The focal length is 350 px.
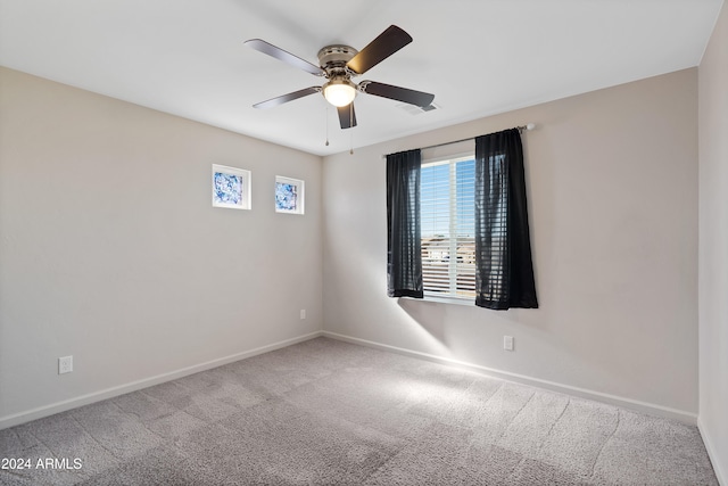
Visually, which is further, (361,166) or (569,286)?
(361,166)

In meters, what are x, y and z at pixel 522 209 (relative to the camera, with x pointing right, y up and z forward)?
(1.44, 0.30, 3.19)

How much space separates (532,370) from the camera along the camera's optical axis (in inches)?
126

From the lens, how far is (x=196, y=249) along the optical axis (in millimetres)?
3621

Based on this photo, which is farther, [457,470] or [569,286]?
[569,286]

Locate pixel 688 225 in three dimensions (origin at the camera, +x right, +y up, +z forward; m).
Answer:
(2.35, 0.12, 2.53)

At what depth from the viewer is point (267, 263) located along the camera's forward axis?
430cm

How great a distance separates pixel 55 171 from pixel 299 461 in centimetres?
281

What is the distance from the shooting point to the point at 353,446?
2.27 metres

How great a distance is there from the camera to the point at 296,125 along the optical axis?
3.72 m

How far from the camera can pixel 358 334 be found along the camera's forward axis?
180 inches

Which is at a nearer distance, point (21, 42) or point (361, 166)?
point (21, 42)

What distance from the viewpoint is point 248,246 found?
4.10 metres

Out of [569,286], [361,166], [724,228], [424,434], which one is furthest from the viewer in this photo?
[361,166]

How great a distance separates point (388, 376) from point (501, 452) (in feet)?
4.66

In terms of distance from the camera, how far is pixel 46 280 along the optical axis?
268 cm

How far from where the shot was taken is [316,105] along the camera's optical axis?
3184 millimetres

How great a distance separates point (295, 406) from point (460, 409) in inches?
51.9

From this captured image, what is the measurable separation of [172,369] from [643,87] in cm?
474

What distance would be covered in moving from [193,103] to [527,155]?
10.1 ft

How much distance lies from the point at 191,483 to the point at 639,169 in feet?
12.1

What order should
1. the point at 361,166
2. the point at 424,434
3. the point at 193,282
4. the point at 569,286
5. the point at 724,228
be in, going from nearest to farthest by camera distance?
the point at 724,228 → the point at 424,434 → the point at 569,286 → the point at 193,282 → the point at 361,166

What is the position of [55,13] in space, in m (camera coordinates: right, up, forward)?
(-1.70, 1.27, 1.93)
